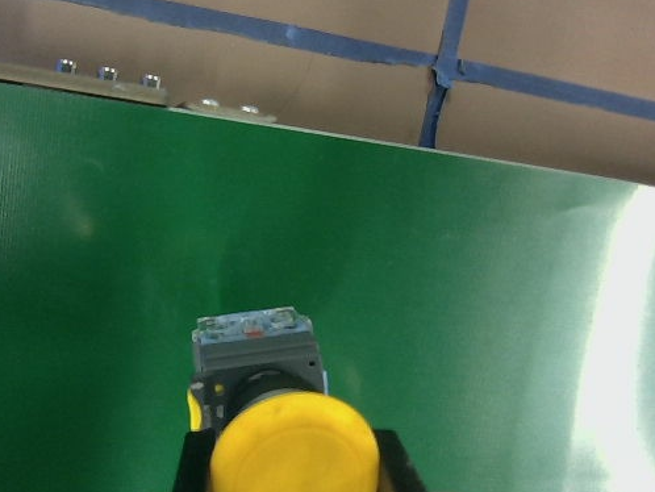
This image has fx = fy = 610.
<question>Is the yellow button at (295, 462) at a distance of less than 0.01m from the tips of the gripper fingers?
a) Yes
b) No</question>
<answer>b)</answer>
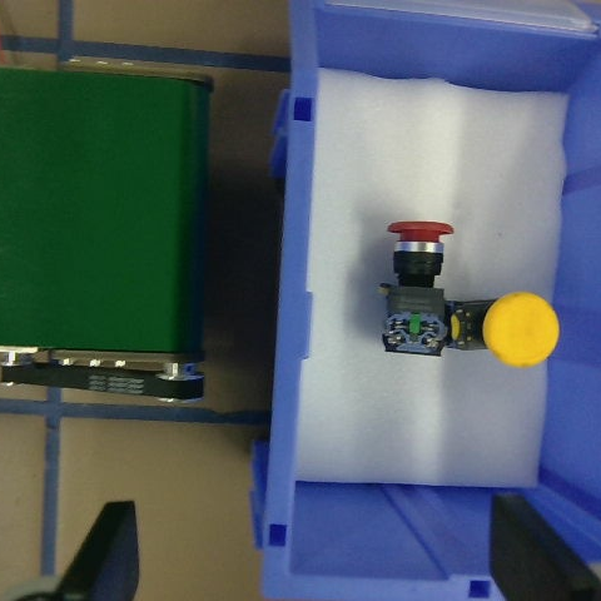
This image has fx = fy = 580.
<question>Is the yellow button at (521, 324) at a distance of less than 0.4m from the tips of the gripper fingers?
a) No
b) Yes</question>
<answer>b)</answer>
